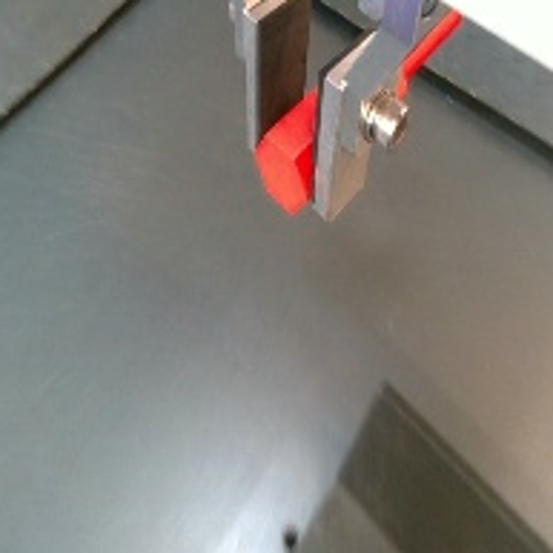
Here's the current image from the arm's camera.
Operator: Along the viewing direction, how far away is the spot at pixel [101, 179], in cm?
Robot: ~27 cm.
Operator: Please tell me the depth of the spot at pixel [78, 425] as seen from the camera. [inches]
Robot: ~9 in.
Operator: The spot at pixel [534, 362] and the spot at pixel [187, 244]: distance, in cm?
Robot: ~18 cm.
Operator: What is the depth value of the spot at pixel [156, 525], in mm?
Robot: ~198 mm.
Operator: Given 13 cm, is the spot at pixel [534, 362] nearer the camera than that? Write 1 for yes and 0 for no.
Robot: 0
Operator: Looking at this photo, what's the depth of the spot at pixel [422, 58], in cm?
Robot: ~18 cm.
